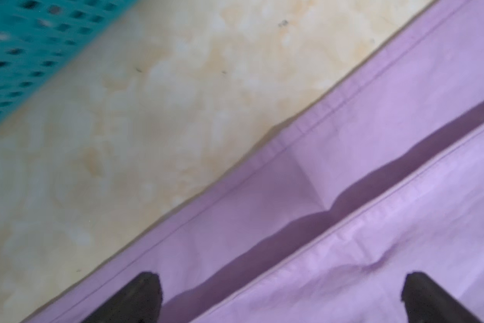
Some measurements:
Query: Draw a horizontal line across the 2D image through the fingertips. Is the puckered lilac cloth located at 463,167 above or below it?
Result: above
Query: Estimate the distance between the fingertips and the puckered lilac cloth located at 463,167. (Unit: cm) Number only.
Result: 11.4
